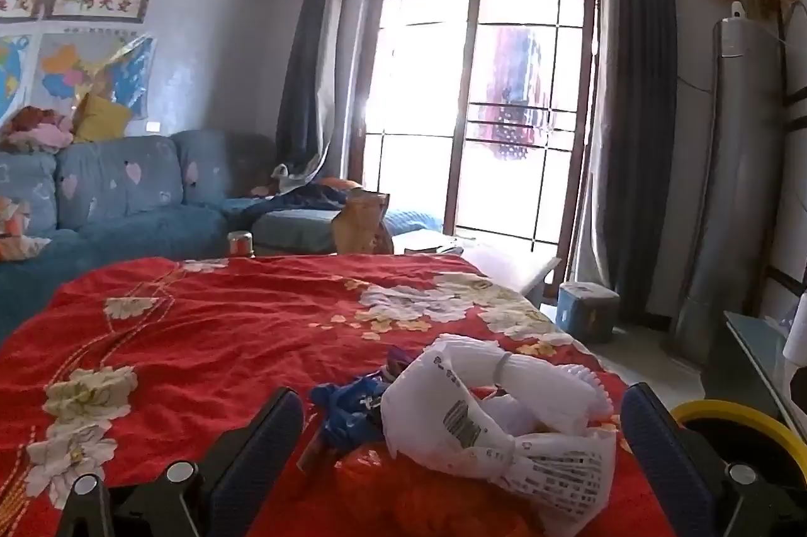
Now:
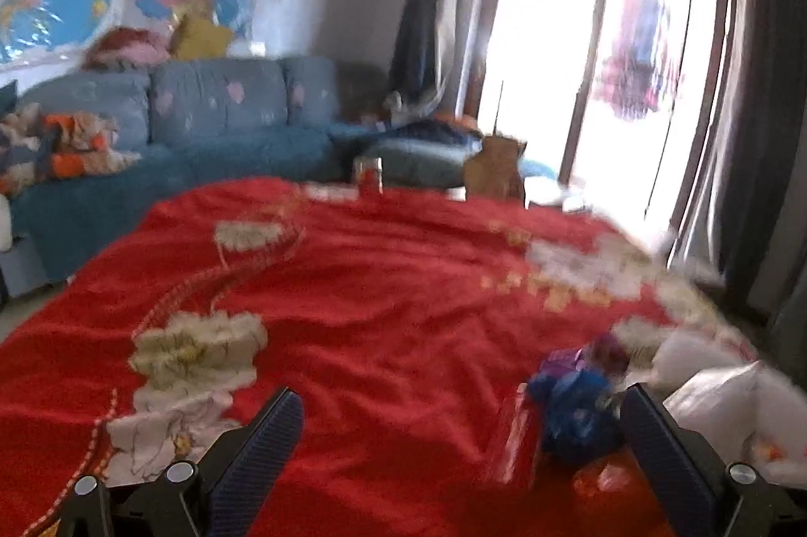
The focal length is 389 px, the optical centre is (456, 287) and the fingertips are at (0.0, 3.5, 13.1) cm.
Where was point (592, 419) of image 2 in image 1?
[363, 416]
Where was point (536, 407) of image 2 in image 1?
[320, 410]
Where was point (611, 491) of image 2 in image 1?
[363, 470]
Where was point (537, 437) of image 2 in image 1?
[316, 433]
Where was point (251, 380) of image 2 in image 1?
[126, 411]
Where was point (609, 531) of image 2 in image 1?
[366, 504]
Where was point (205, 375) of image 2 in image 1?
[95, 411]
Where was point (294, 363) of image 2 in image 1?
[155, 397]
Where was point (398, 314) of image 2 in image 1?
[235, 356]
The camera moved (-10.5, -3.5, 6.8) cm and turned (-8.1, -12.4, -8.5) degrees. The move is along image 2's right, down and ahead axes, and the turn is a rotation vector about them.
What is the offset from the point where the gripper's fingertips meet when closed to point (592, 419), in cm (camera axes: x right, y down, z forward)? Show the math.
In image 1: (363, 416)
Lens distortion: too large to triangulate
Depth ≈ 22.6 cm
Right of the camera ≈ 8.7 cm
Down from the camera ≈ 8.4 cm
From the fingertips = (right, down, depth) − fingertips = (8.7, 8.4, 22.6) − (0.0, 3.5, 13.1) = (8.7, 4.9, 9.5) cm
Between the fingers? no
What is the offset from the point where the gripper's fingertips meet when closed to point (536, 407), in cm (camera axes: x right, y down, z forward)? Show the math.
In image 1: (320, 410)
Lens distortion: too large to triangulate
Depth ≈ 24.2 cm
Right of the camera ≈ 5.3 cm
Down from the camera ≈ 7.8 cm
From the fingertips = (right, down, depth) − fingertips = (5.3, 7.8, 24.2) − (0.0, 3.5, 13.1) = (5.3, 4.3, 11.1) cm
Between the fingers? no
